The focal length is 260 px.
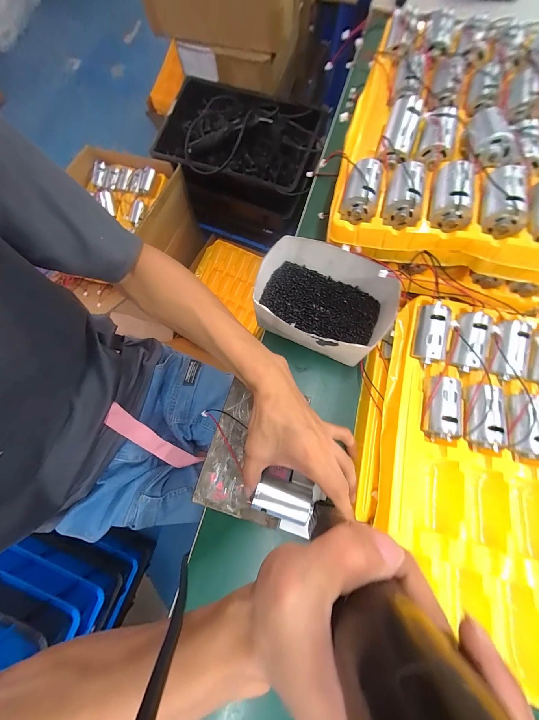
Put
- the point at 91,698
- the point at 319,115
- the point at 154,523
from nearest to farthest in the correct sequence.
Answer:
the point at 91,698
the point at 154,523
the point at 319,115

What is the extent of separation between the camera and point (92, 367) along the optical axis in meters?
0.355

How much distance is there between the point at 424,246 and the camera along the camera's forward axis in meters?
0.253

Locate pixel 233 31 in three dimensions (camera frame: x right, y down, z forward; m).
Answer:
(-0.087, -0.791, 0.620)

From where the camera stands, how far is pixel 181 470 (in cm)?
43.4

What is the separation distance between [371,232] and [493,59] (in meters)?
0.269

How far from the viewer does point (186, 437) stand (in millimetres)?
421

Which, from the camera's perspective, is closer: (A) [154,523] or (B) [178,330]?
(B) [178,330]

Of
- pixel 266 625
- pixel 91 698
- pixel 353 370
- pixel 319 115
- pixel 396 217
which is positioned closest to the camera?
pixel 266 625

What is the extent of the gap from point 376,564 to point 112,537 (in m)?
1.117

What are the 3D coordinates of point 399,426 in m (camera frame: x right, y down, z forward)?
(0.136, 0.069, 0.269)

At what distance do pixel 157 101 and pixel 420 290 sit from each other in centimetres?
142.3

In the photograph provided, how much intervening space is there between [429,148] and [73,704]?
0.493 meters

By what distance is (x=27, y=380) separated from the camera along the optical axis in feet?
0.799

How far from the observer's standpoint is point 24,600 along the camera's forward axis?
566mm

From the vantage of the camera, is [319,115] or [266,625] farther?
[319,115]

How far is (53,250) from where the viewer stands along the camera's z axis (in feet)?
0.721

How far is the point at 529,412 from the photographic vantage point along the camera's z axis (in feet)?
0.811

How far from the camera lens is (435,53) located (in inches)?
11.68

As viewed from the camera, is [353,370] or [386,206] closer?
[386,206]

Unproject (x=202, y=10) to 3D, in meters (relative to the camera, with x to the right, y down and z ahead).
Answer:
(-0.162, -0.841, 0.620)

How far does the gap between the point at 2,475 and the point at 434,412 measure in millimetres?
420

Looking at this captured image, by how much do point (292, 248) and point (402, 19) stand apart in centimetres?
29.3
